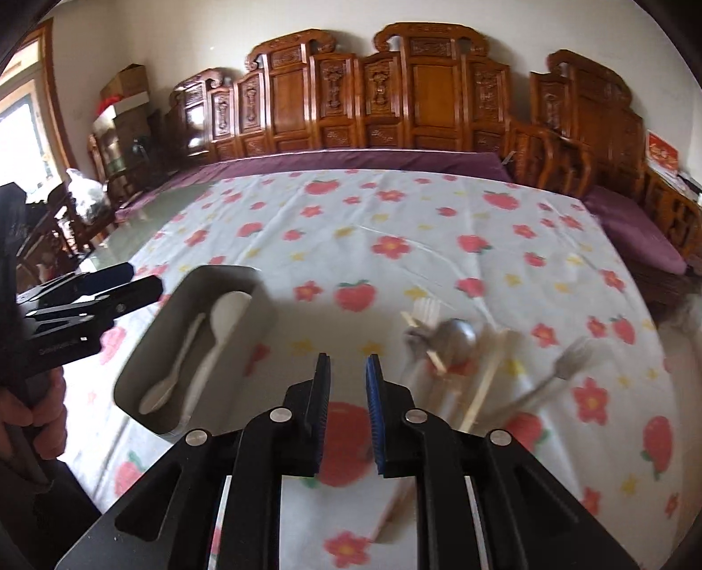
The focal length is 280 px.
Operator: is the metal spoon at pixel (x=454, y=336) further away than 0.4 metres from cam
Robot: no
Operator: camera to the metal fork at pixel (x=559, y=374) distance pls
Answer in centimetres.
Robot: 21
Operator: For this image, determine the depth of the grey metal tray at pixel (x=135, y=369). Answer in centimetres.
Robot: 22
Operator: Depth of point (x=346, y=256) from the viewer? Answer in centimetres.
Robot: 38
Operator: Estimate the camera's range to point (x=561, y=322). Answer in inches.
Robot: 10
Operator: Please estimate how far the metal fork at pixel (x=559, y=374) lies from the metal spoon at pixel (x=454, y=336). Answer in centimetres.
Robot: 13
